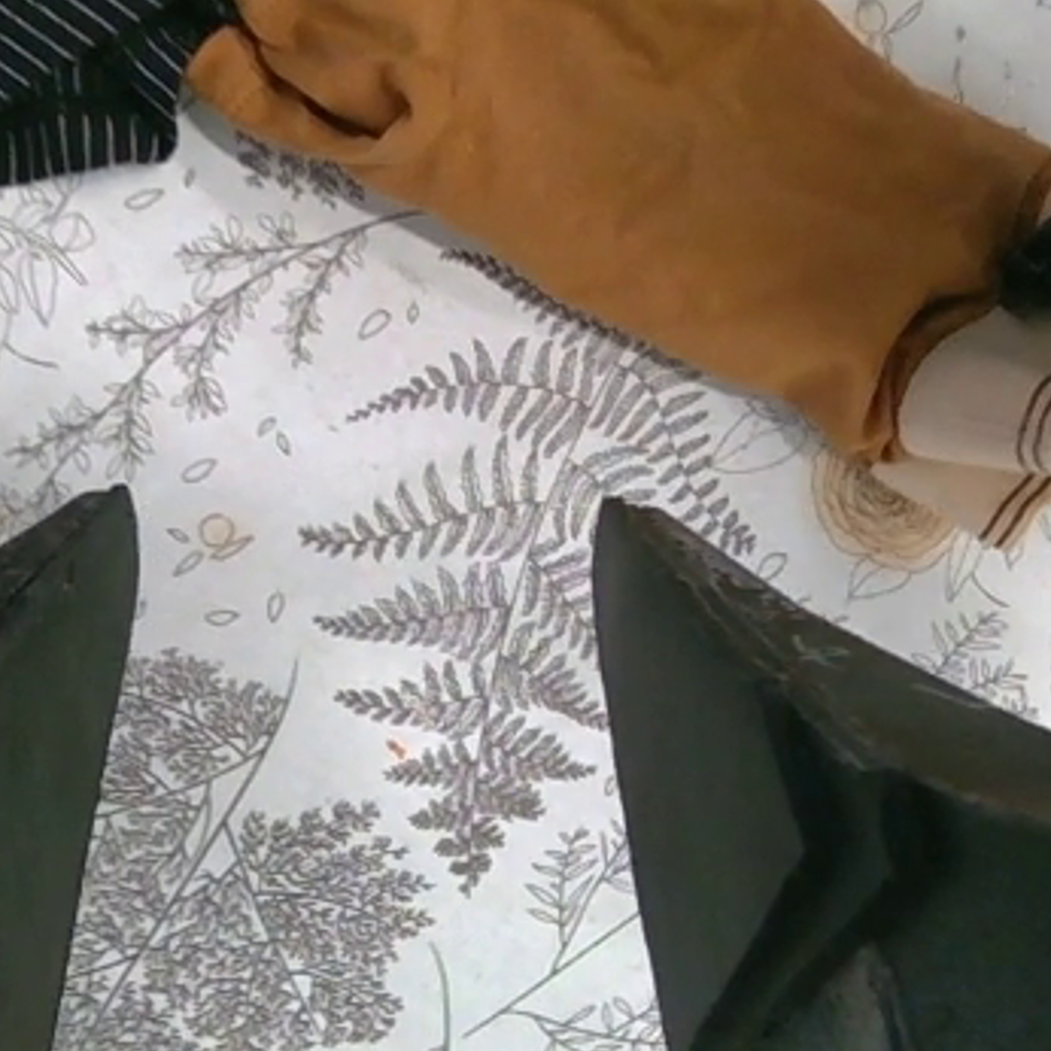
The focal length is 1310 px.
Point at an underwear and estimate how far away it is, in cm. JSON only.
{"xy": [605, 86], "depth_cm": 27.9}
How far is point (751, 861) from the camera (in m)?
0.087
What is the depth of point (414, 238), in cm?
30.2
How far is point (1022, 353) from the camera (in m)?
0.281
